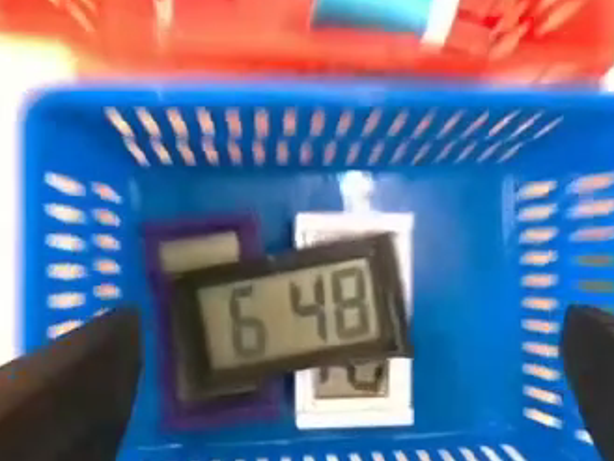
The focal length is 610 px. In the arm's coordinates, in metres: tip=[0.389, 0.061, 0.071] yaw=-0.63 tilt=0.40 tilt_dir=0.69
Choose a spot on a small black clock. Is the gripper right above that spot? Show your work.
Small black clock: pixel (293, 325)
Spot straight below the gripper: (316, 301)
Offset right in the picture ≈ -0.006 m
Offset up in the picture ≈ -0.007 m
Picture right, in the arm's axes = (cos(yaw), sin(yaw)) = (cos(-0.63), sin(-0.63)) = (0.808, -0.589)
Picture up, in the arm's axes = (-sin(yaw), cos(yaw)) = (0.589, 0.808)
Move = offset right × picture right + offset up × picture up = -0.006 × (0.808, -0.589) + (-0.007) × (0.589, 0.808) = (-0.009, -0.002) m
Target = tip + move = (0.389, 0.061) + (-0.009, -0.002) = (0.380, 0.059) m
Distance to move = √((-0.009)² + (-0.002)²) = 0.009 m
Lined up (within 0.02 m)? 0.009 < 0.02, so yes
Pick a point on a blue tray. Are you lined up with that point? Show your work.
Blue tray: pixel (594, 237)
Spot straight below the gripper: (316, 301)
Offset right in the picture ≈ 0.079 m
Offset up in the picture ≈ 0.018 m
Picture right, in the arm's axes = (cos(yaw), sin(yaw)) = (cos(-0.63), sin(-0.63)) = (0.808, -0.589)
Picture up, in the arm's axes = (-sin(yaw), cos(yaw)) = (0.589, 0.808)
Move = offset right × picture right + offset up × picture up = 0.079 × (0.808, -0.589) + 0.018 × (0.589, 0.808) = (0.074, -0.032) m
Target = tip + move = (0.389, 0.061) + (0.074, -0.032) = (0.463, 0.029) m
Distance to move = √(0.074² + (-0.032)²) = 0.081 m
Lined up (within 0.02 m)? 0.081 ≥ 0.02, so no
